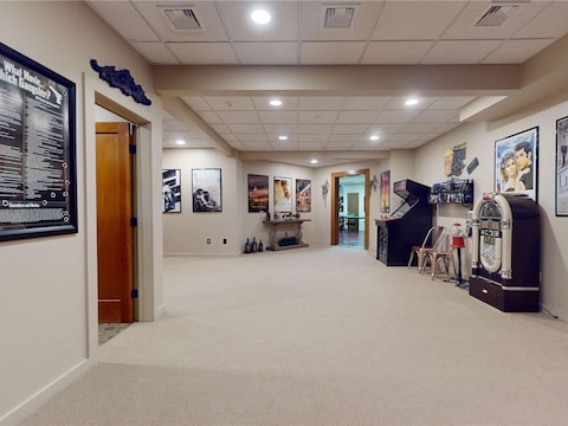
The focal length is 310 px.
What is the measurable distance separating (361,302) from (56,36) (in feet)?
12.8

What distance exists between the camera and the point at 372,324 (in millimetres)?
3240

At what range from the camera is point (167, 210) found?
7839mm

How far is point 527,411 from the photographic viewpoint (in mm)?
1845

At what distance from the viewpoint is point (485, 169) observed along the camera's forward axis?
15.2ft

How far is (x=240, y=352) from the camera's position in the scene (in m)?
2.69

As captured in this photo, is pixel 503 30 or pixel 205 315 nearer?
pixel 503 30

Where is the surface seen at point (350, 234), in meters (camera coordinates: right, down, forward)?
(2.92, 0.95, 13.62)

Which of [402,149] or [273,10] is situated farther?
[402,149]

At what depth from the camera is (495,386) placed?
6.89ft

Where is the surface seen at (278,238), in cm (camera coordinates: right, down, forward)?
(-15, 75, 925)

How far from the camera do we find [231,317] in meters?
3.52

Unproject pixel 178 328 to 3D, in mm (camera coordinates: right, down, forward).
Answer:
(-1077, 1176, 3234)

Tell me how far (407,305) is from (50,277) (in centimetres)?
360

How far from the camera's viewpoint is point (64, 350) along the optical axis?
2.22 meters

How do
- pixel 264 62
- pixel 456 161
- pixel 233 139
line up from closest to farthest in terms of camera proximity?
pixel 264 62
pixel 456 161
pixel 233 139

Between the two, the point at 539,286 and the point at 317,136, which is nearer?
the point at 539,286

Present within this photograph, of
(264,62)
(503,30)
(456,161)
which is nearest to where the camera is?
(503,30)

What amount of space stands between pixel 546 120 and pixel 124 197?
4.73 meters

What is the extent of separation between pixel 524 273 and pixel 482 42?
2604 mm

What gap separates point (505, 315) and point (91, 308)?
412cm

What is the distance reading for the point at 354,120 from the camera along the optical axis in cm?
503

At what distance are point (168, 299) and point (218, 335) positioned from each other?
58.7 inches
